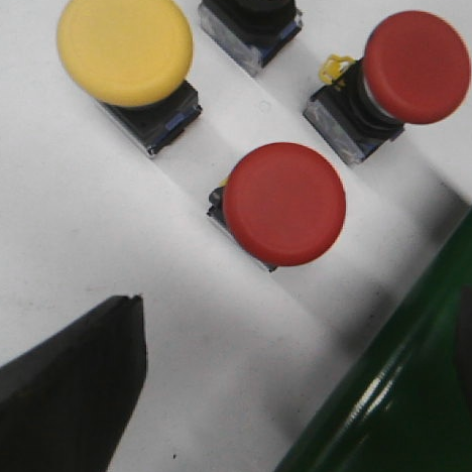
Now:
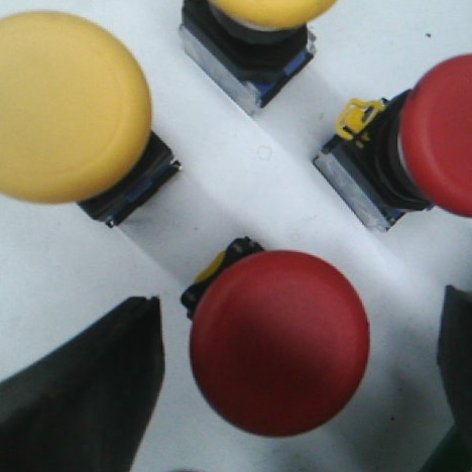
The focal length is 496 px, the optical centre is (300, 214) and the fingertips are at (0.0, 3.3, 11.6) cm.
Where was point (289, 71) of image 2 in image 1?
[283, 36]
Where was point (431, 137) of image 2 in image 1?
[384, 67]
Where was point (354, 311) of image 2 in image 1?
[335, 183]
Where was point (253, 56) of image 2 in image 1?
[256, 24]
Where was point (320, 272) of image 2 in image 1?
[310, 155]
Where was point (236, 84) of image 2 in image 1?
[243, 48]
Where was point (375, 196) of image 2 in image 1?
[352, 130]
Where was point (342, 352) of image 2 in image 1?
[326, 210]
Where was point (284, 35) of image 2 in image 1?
[279, 4]
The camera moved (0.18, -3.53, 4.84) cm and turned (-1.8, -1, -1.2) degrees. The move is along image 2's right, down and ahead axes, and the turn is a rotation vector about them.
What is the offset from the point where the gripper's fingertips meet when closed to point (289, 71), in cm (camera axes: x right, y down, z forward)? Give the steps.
Same point in image 1: (283, 36)
Lens distortion: small
Corrected for the turn = (283, 36) rotated by (1.8, 1, 1.2) degrees = (295, 18)
Parallax in y = 18 - 71 = -53 px
Pixels from centre = 18 - 214 = -196 px
Depth = (focal length * move down - pixels from centre * move ahead) / parallax = (496 * (-3.53) - (-196) * 4.84) / (-53) = (-1750.88 - (-948.64)) / (-53) = -802.24 / (-53) = 15.1 cm
Right of the camera = (x - centre x) * depth / focal length = (289 - 300) * 15.1 / 496 = -0.3 cm
Down from the camera = (y - centre y) * depth / focal length = (71 - 214) * 15.1 / 496 = -4.4 cm
From the fingertips = (right, down, depth) - fingertips = (-0.3, -4.4, 15.1) - (0.0, 3.3, 11.6) = (-0.3, -7.7, 3.5) cm
Between the fingers? no
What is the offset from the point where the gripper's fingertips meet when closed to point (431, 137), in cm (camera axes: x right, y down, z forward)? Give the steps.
Same point in image 1: (384, 67)
Lens distortion: small
Corrected for the turn = (384, 67) rotated by (1.8, 1, 1.2) degrees = (397, 51)
Parallax in y = 51 - 137 = -86 px
Pixels from centre = 51 - 214 = -163 px
Depth = (focal length * move down - pixels from centre * move ahead) / parallax = (496 * (-3.53) - (-163) * 4.84) / (-86) = (-1750.88 - (-788.92)) / (-86) = -961.96 / (-86) = 11.2 cm
Right of the camera = (x - centre x) * depth / focal length = (431 - 300) * 11.2 / 496 = 3.0 cm
Down from the camera = (y - centre y) * depth / focal length = (137 - 214) * 11.2 / 496 = -1.7 cm
From the fingertips = (right, down, depth) - fingertips = (3.0, -1.7, 11.2) - (0.0, 3.3, 11.6) = (3.0, -5.0, -0.4) cm
Between the fingers? no
